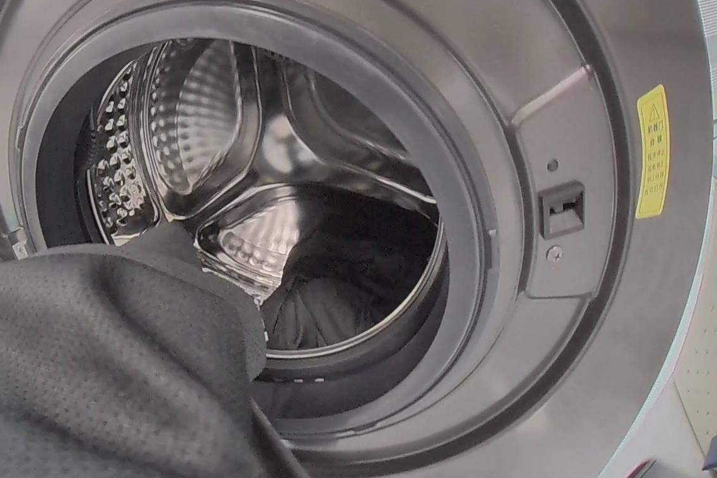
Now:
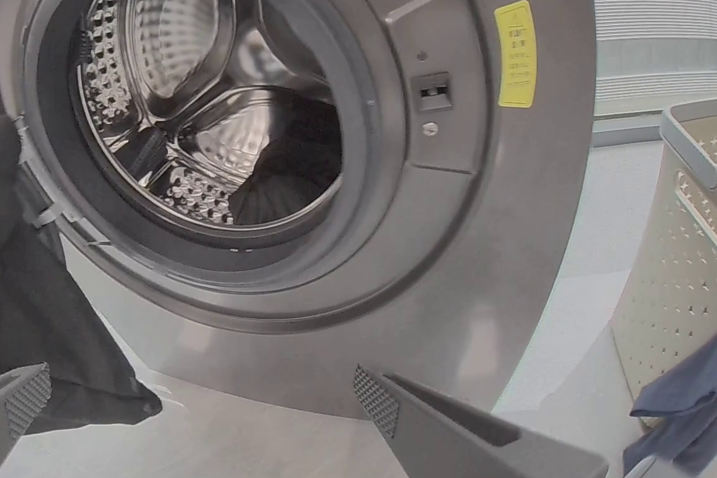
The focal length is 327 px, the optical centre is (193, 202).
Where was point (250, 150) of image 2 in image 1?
[277, 247]
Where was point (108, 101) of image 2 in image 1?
[122, 200]
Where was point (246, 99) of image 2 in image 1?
[274, 195]
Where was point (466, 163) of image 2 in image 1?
[589, 287]
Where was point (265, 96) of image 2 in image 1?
[296, 190]
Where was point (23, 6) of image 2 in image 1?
[20, 101]
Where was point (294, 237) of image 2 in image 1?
[357, 370]
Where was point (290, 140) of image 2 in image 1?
[325, 238]
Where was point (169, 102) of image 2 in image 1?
[188, 200]
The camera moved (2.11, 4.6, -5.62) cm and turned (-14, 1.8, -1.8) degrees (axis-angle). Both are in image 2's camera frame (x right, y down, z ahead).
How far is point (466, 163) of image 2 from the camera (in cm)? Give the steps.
Match in image 1: (589, 287)
Lens distortion: too large to triangulate
Depth by eye ≈ 15.9 cm
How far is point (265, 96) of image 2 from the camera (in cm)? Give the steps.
Match in image 1: (296, 190)
Lens distortion: small
Corrected for the turn = (296, 190) rotated by (14, -1.8, 1.8) degrees = (290, 111)
Disparity in x = 290 - 265 = 25 px
Pixels from centre = 290 - 193 = 97 px
Depth = (focal length × move right - pixels from centre × move ahead) / disparity = (327 × 2.11 - 97 × (-5.62)) / 25 = (689.97 - (-545.14)) / 25 = 1235.11 / 25 = 49.4 cm
